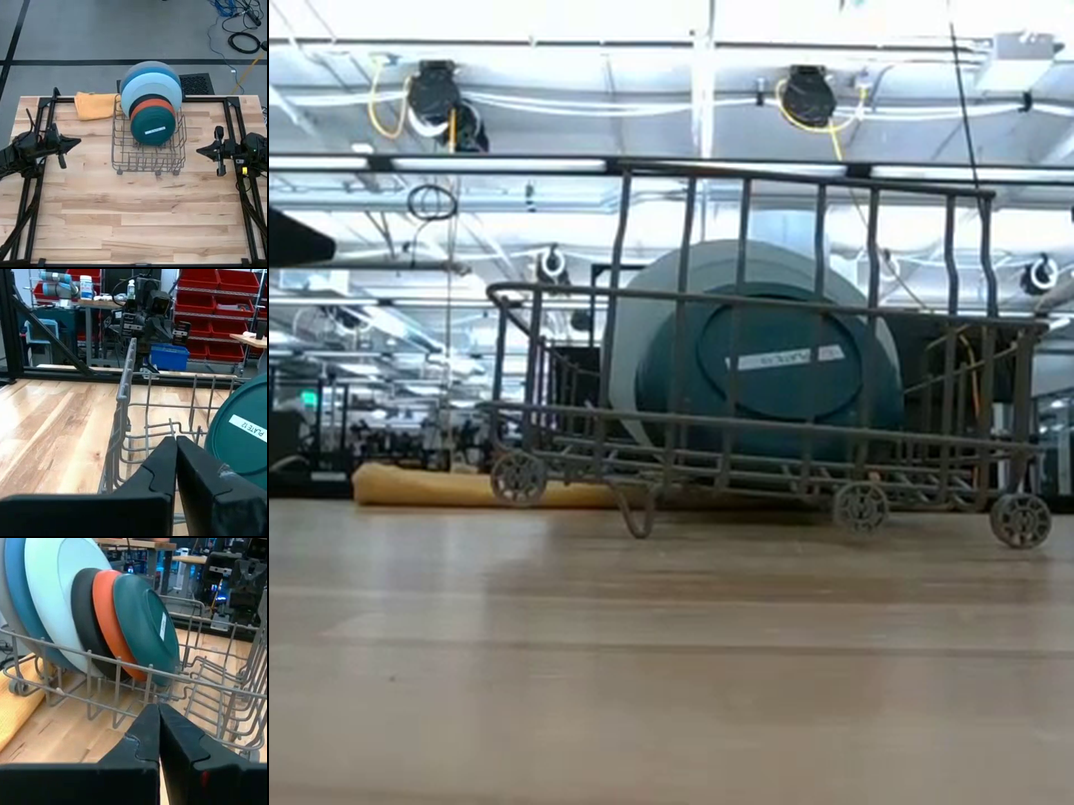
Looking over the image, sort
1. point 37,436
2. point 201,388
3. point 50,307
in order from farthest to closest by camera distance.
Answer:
point 50,307 > point 201,388 > point 37,436

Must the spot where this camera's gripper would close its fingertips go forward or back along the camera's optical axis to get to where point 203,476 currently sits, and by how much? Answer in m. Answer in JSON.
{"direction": "back", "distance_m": 0.040}

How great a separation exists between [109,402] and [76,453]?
0.745ft

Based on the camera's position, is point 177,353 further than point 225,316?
No

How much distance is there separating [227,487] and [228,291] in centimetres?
372.9

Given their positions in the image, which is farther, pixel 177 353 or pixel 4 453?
pixel 177 353

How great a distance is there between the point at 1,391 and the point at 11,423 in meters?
0.201

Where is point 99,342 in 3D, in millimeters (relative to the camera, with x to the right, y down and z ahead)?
(-397, -721, 2911)

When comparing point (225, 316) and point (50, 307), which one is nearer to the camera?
point (50, 307)

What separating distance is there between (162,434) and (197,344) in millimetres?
3243

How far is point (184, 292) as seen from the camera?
330.1 cm

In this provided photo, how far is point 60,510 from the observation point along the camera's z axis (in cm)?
3.6

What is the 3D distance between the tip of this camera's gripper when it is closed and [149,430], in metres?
0.387

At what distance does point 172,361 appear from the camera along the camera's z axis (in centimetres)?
258.2

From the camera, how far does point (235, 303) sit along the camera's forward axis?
3358mm

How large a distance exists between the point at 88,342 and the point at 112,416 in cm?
208.6

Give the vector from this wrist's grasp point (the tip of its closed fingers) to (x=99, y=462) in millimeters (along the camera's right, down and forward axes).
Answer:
(-72, 78, 283)

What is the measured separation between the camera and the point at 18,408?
56.5 centimetres

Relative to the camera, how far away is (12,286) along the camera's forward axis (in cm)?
66.7

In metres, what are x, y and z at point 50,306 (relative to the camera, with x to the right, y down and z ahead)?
(-0.789, -0.922, 2.368)

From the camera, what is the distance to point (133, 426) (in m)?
0.508

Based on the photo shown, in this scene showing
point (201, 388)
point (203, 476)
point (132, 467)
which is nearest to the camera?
point (203, 476)

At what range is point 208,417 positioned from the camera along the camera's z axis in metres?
0.541

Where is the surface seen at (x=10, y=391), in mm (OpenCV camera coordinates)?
(-323, -28, 660)

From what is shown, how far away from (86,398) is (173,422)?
245 mm

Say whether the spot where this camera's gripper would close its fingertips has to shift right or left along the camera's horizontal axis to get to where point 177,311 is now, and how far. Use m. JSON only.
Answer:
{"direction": "right", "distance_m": 0.603}

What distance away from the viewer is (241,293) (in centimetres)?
320.6
